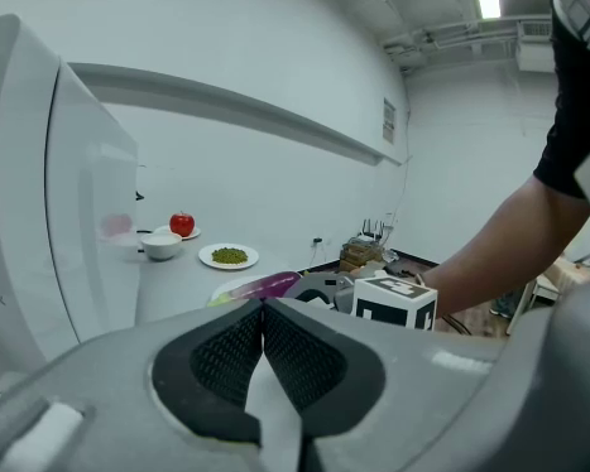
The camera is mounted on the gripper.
**Question:** From where this photo was taken, how far away is the eggplant at pixel (x=269, y=285)?
**Answer:** 31 cm.

**Question:** So how far away from us is the point at (x=393, y=239) in this picture?
**Answer:** 311 cm.

**Question:** Which one's further back, the point at (x=351, y=224) or the point at (x=300, y=62)?
**Answer:** The point at (x=351, y=224).

